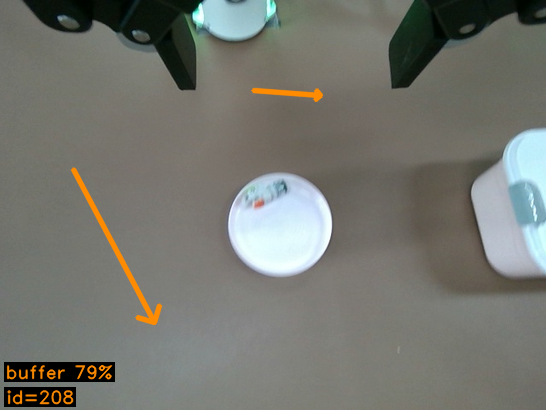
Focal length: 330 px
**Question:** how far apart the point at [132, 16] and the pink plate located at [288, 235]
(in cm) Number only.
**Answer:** 52

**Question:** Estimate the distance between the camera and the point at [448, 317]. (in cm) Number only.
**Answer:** 57

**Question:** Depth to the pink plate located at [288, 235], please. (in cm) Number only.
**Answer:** 60

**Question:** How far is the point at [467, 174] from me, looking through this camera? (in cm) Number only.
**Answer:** 65

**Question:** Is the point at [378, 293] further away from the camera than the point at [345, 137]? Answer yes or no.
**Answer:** No.

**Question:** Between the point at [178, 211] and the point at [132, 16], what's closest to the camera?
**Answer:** point at [132, 16]

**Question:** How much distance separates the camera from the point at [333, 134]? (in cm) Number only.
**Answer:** 67

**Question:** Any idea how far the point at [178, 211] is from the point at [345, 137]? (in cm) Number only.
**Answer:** 36

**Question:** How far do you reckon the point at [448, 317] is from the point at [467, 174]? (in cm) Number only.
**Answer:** 28

